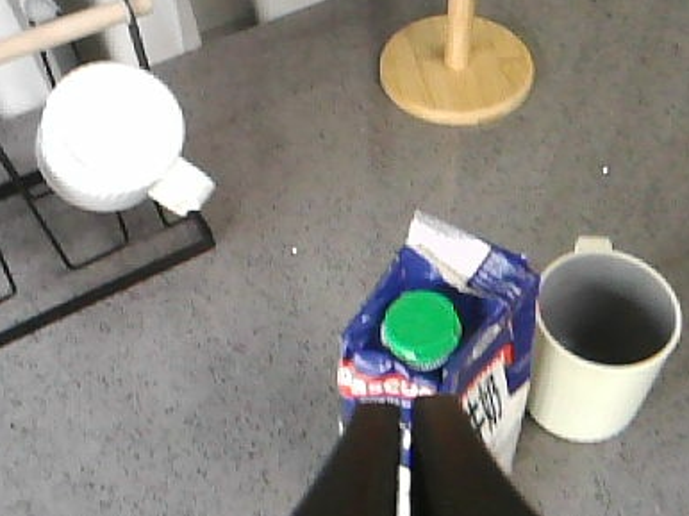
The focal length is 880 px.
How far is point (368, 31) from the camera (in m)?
0.768
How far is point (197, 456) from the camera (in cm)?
53.0
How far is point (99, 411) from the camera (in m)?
0.545
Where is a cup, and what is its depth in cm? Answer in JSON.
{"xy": [609, 315], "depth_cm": 54.1}
